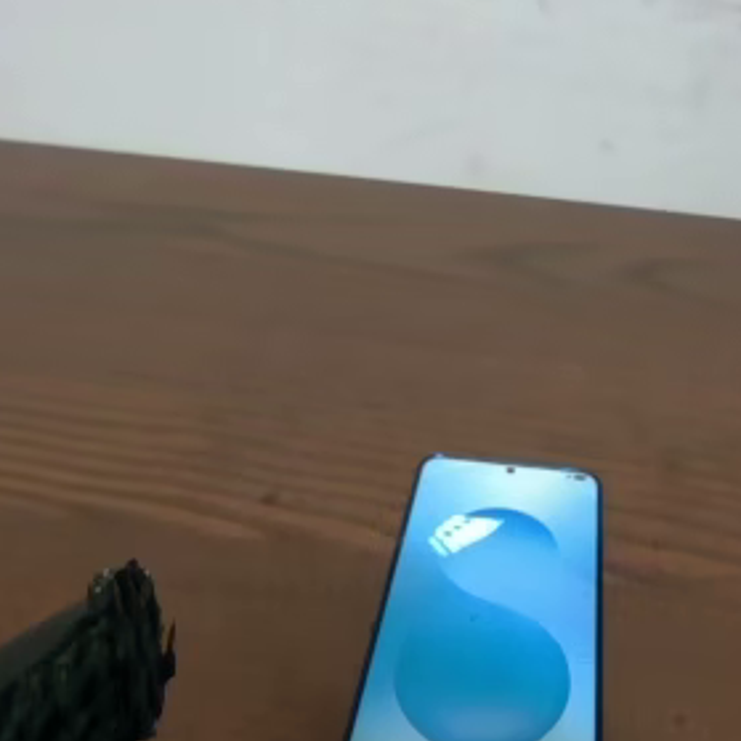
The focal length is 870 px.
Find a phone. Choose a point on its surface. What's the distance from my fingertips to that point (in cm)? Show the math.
Where the fingertips would meet: pixel (495, 641), depth ≈ 9.5 cm
Phone: pixel (476, 721), depth ≈ 25.7 cm
Ahead = object depth - fingertip depth = 25.7 - 9.5 = 16.2 cm
Right of the fingertips ≈ -0.7 cm
Down from the fingertips ≈ 8.1 cm
Straight-line distance = √(ahead² + right² + down²) = √(16.2² + (-0.7)² + 8.1²) = 18.1 cm
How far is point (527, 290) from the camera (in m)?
0.498
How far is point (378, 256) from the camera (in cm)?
51.8
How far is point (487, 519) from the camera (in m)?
0.328
